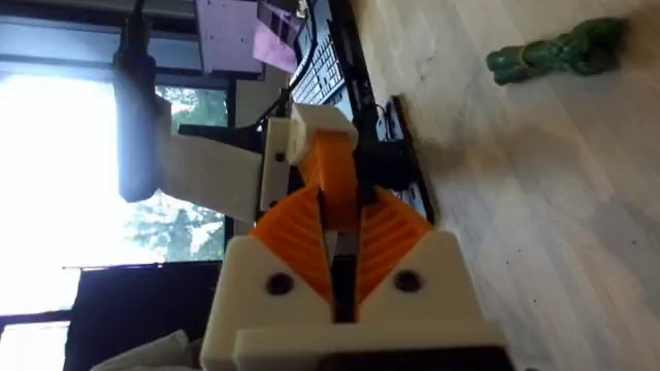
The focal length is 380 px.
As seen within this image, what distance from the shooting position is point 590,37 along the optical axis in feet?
0.739

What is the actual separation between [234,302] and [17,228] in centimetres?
303.9

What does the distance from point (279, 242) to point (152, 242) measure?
2.812m

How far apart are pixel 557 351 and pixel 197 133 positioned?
0.349m

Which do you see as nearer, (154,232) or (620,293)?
(620,293)

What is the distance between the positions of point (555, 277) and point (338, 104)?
59.6cm

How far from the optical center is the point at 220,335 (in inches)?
4.79

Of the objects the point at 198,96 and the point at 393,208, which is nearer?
the point at 393,208

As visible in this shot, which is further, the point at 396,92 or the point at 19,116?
the point at 19,116

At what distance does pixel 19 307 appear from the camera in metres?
2.353

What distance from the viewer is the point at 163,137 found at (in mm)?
316

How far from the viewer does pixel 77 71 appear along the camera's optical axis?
2.587m

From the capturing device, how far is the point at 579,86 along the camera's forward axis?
0.257 m

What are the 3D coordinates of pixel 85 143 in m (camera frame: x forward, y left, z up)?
(2.597, 1.717, 0.252)

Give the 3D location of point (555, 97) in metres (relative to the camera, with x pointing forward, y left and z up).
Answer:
(0.276, -0.162, 0.061)

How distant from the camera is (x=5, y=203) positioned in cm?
240.8

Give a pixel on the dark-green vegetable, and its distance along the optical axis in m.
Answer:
(558, 52), 0.236 m

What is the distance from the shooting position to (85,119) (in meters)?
2.615
